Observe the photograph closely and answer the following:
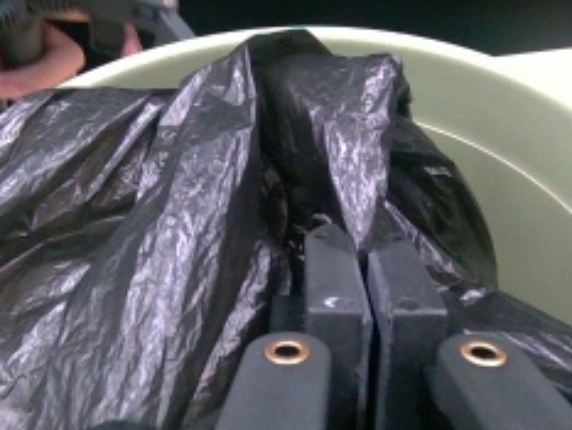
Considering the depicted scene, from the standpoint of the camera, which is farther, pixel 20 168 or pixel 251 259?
pixel 20 168

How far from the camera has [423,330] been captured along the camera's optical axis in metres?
0.08

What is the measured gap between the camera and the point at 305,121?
4.98 inches

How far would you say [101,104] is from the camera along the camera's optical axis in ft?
0.55

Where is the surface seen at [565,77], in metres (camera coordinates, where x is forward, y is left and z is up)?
(0.512, -0.272, 0.134)

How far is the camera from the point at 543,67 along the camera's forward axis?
526 millimetres

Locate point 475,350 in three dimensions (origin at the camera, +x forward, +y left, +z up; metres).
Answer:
(0.072, -0.026, -0.018)

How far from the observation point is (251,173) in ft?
0.40

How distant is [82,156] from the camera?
0.507 feet

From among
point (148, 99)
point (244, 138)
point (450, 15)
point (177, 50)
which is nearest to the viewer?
point (244, 138)

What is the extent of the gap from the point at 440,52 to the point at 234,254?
121 mm

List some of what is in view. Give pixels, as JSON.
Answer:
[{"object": "bag", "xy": [87, 273]}]

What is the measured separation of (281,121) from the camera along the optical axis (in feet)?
0.45

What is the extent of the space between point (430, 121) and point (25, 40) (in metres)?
0.20

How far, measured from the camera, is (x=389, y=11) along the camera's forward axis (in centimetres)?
115.6

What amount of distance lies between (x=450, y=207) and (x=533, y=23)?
129.2 centimetres

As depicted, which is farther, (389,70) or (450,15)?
(450,15)
